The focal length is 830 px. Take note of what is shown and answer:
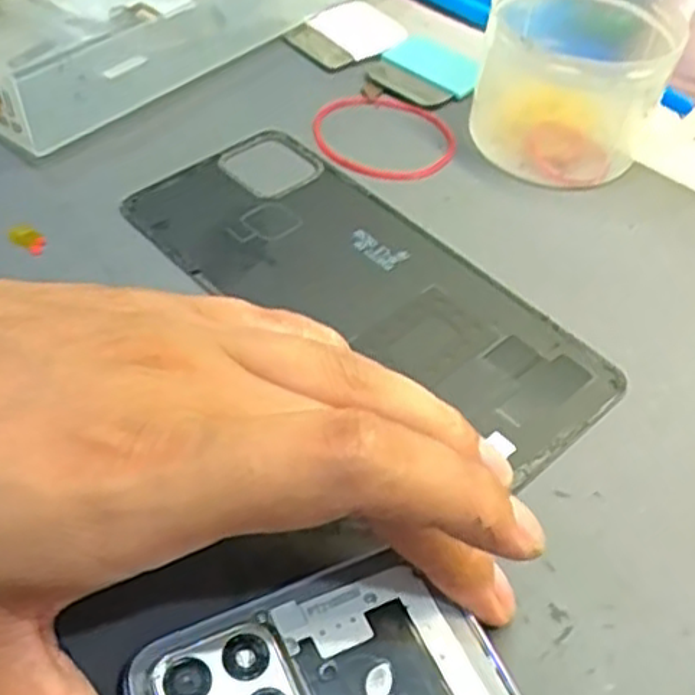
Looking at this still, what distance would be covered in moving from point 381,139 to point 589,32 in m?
0.129

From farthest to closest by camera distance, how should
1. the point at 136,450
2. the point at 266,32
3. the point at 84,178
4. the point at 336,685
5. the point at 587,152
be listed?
the point at 266,32 → the point at 587,152 → the point at 84,178 → the point at 336,685 → the point at 136,450

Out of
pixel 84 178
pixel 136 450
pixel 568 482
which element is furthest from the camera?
pixel 84 178

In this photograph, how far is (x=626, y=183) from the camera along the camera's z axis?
303 mm

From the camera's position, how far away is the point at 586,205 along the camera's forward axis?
29.4 cm

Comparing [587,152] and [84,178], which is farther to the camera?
[587,152]

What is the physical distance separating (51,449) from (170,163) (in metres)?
0.168

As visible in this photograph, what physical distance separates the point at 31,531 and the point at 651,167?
0.841 feet

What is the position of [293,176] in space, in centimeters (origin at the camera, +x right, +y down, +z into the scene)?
(-1.9, -5.9, 28.9)

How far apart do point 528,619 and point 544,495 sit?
3.5cm

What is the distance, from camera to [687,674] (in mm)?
185

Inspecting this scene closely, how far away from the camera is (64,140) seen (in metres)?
0.287

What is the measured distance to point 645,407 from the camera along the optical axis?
0.235 metres

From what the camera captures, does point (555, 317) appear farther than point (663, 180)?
No

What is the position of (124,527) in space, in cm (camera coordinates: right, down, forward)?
(-3.7, 3.0, 13.7)

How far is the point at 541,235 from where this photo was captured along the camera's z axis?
0.919ft

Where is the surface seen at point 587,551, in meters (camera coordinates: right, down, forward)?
(0.058, 0.050, 0.204)

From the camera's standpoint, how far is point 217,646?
0.169 m

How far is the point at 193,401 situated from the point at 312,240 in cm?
12.8

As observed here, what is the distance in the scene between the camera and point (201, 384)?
0.155 m

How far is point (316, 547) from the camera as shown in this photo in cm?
19.8

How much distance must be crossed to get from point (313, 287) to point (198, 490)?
0.417 feet

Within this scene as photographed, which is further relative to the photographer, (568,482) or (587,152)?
(587,152)
